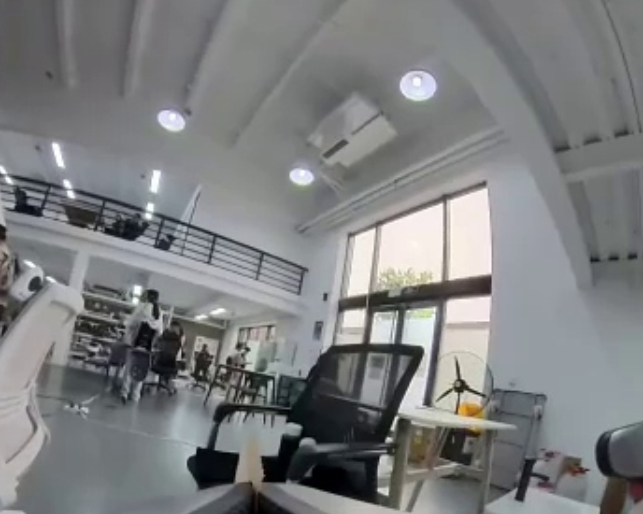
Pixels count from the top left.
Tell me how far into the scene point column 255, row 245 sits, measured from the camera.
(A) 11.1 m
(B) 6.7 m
B
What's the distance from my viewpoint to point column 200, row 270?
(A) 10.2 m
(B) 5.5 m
B
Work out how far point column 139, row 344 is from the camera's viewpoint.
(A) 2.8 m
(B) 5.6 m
A
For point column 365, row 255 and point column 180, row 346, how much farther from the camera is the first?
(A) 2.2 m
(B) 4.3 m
A
